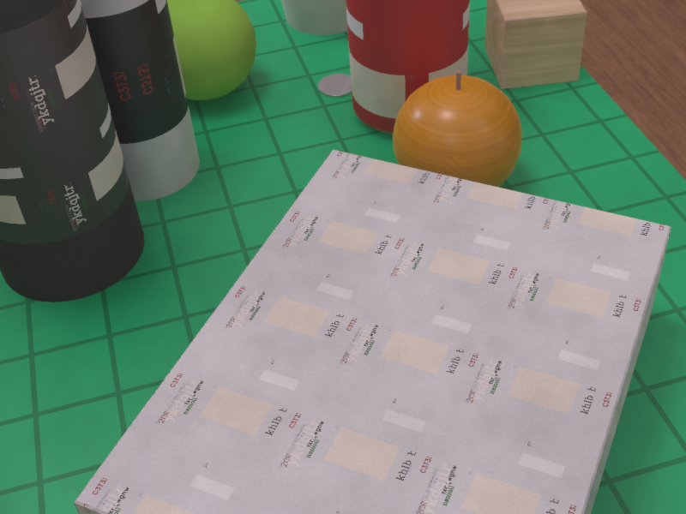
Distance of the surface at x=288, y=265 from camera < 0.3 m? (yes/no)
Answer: no
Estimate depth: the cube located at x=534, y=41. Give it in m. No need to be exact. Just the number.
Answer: 0.57
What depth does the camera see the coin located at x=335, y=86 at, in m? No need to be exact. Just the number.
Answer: 0.61
